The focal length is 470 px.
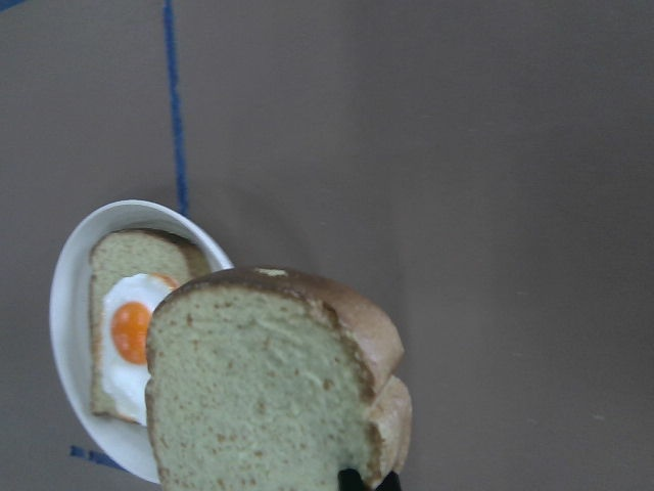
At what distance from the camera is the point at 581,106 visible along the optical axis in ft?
0.734

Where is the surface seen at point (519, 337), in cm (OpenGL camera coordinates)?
(10.0, -4.9, -24.7)

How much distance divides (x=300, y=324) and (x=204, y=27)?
0.268 meters

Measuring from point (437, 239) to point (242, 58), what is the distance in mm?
172

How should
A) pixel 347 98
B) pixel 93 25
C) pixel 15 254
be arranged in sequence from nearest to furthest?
pixel 347 98, pixel 93 25, pixel 15 254

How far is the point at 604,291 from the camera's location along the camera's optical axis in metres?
0.227

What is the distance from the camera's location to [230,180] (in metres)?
0.321

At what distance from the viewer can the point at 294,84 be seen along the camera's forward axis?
292 millimetres

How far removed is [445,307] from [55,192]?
34.2 centimetres

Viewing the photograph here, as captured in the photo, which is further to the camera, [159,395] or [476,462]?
[476,462]

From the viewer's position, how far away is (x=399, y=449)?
0.422 feet

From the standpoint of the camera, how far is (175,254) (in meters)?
0.316

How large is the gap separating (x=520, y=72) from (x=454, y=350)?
14.9 cm

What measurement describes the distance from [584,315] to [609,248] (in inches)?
1.38

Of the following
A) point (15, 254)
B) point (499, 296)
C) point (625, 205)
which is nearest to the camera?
point (625, 205)

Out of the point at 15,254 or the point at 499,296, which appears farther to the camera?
the point at 15,254

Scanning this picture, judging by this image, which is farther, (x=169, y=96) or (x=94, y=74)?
(x=94, y=74)

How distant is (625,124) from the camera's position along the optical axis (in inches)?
8.52

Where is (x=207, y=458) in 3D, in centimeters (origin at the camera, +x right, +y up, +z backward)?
(-3.7, -6.5, -14.4)

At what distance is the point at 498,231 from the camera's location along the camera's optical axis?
9.70 inches

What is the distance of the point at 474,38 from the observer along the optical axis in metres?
0.243

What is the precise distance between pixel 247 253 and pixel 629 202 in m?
0.221

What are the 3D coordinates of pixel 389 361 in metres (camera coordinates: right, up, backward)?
(0.017, -0.032, -0.127)
